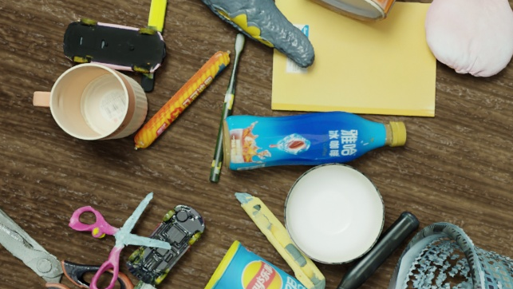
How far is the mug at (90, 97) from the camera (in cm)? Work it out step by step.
Edge pixels: (33, 101), (147, 101)
Real size across the view ≈ 13.0 cm
Size in the image = 147 - 33 = 114 px
Focal length ≈ 730 px
Depth = focal length * real size / size in the image = 730 * 13.0 / 114 = 83.2 cm
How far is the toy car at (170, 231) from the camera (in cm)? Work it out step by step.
Edge pixels: (196, 211), (137, 278)
Real size across the view ≈ 10.7 cm
Size in the image = sqrt((196 - 137)^2 + (278 - 211)^2) = 89 px
Depth = focal length * real size / size in the image = 730 * 10.7 / 89 = 87.8 cm
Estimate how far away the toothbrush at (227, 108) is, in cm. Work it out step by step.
Edge pixels: (242, 34), (213, 182)
Real size across the view ≈ 18.5 cm
Size in the image = sqrt((242 - 213)^2 + (182 - 34)^2) = 151 px
Depth = focal length * real size / size in the image = 730 * 18.5 / 151 = 89.4 cm
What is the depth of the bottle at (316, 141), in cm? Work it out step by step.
Edge pixels: (229, 142), (405, 135)
Real size across the view ≈ 21.1 cm
Size in the image = sqrt((405 - 229)^2 + (142 - 135)^2) = 176 px
Depth = focal length * real size / size in the image = 730 * 21.1 / 176 = 87.5 cm
